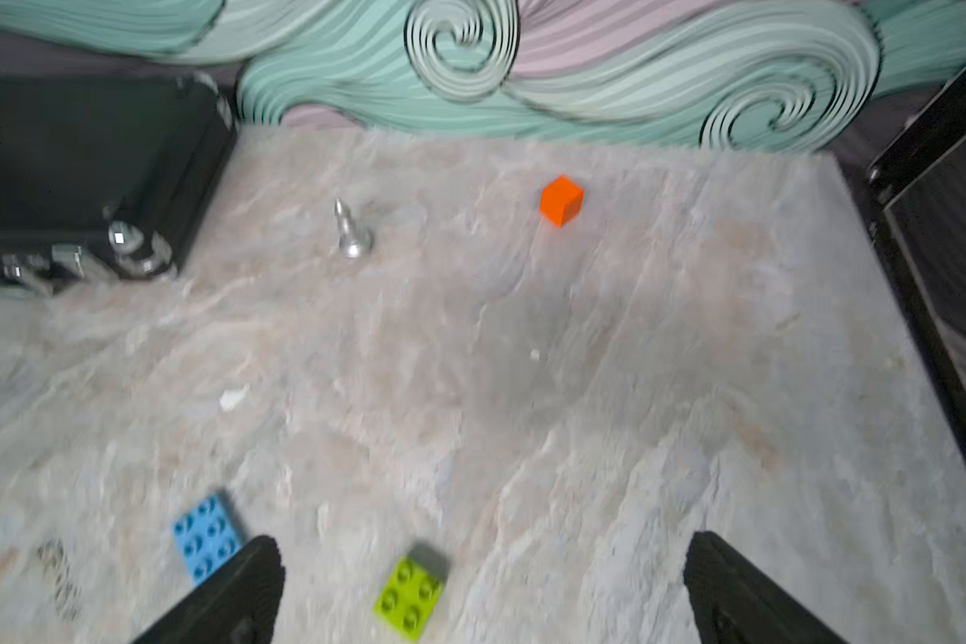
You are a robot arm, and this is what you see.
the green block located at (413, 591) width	1.3 in.
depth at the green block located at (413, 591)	10.0 in.
